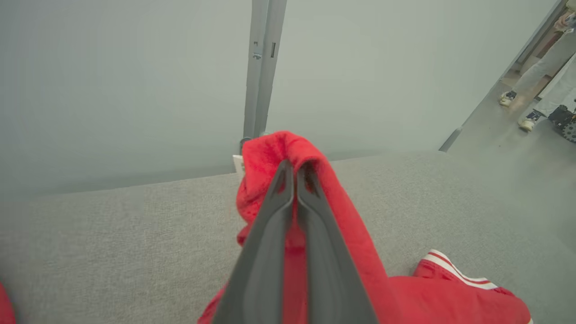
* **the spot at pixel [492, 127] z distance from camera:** 180.5 centimetres
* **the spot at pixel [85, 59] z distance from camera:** 39.4 centimetres
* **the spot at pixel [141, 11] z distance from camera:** 38.0 centimetres
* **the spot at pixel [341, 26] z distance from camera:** 53.3 centimetres
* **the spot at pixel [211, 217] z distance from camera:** 29.4 centimetres
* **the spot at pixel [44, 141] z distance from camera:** 45.9 centimetres
